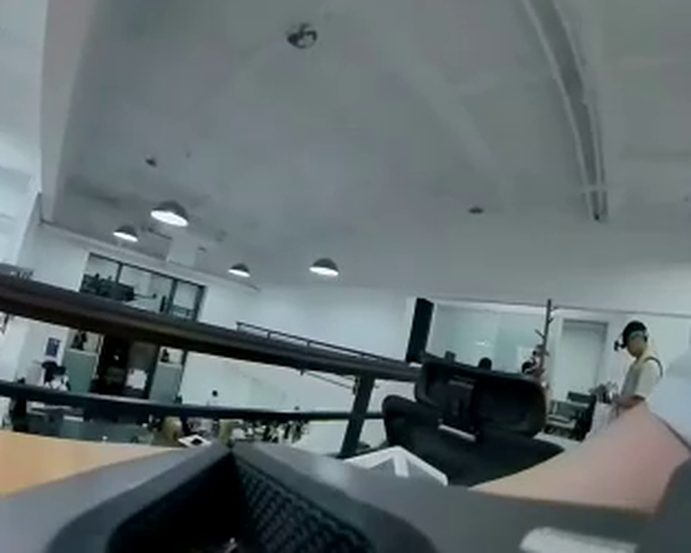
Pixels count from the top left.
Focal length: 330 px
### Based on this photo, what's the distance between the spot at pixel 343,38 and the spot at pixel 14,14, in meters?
3.533 meters.

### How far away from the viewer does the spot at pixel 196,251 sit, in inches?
244.6 inches.

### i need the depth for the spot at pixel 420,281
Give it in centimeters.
603.5 centimeters.

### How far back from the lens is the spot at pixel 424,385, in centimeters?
90.9 centimeters.

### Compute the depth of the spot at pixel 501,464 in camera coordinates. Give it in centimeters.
75.9 centimeters.

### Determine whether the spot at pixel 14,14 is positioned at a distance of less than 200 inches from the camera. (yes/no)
Yes.

